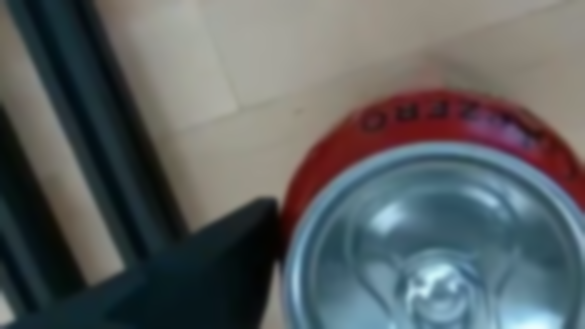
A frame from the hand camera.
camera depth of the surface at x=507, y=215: 9.1 cm
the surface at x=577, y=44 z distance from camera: 17.7 cm
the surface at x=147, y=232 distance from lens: 22.5 cm
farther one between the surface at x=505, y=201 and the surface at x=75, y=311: The surface at x=505, y=201
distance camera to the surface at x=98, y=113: 21.6 cm
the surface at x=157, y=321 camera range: 6.8 cm
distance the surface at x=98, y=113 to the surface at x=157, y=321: 16.4 cm
